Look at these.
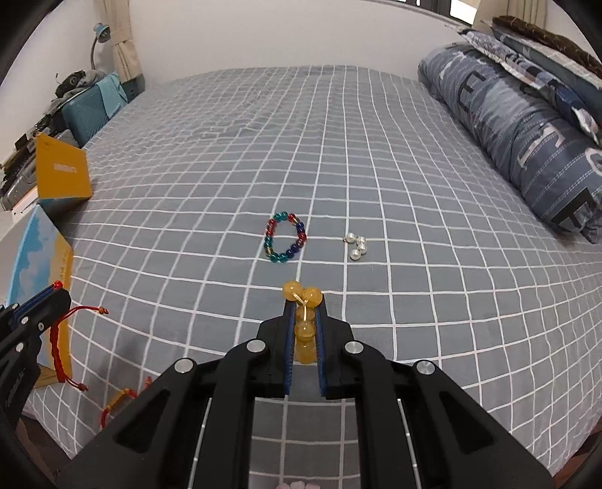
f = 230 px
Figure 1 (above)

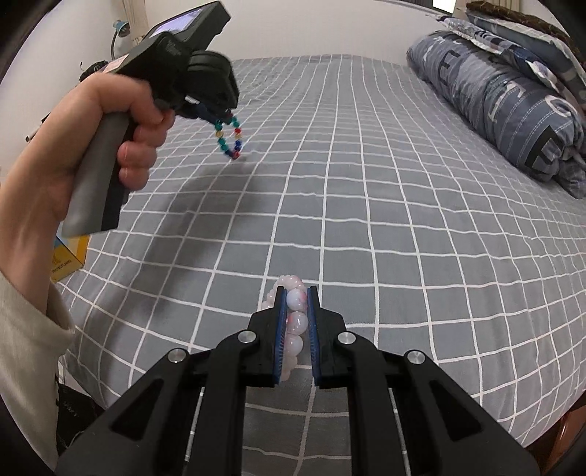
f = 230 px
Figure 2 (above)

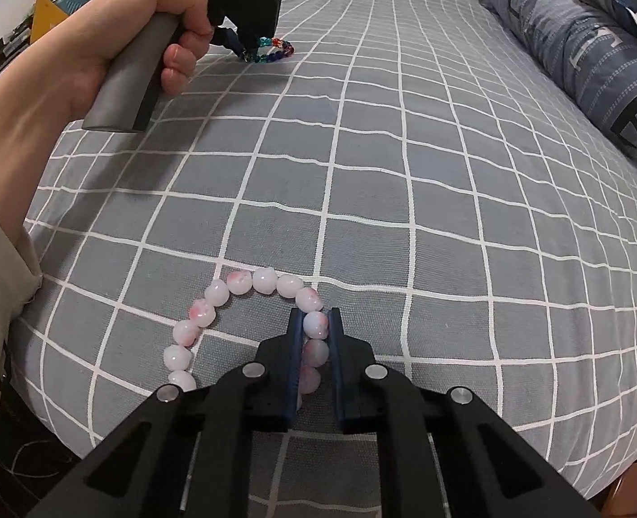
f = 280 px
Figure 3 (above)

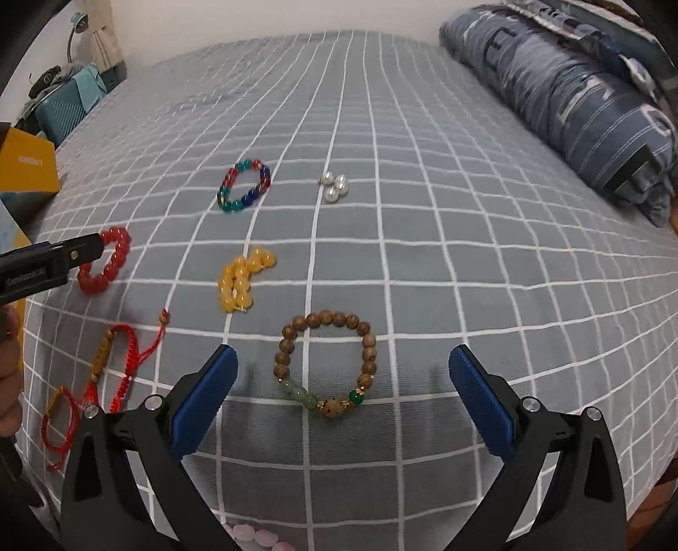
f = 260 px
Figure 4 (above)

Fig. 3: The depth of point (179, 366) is 0.104m.
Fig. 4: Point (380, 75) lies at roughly 0.490m from the camera.
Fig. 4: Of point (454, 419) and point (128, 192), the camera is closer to point (454, 419).
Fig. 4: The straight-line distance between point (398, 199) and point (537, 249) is 0.139m.
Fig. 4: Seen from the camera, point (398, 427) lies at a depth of 0.122m.
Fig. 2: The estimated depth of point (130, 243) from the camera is 0.226m.
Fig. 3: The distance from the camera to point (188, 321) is 0.114m.
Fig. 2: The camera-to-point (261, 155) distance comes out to 0.329m.
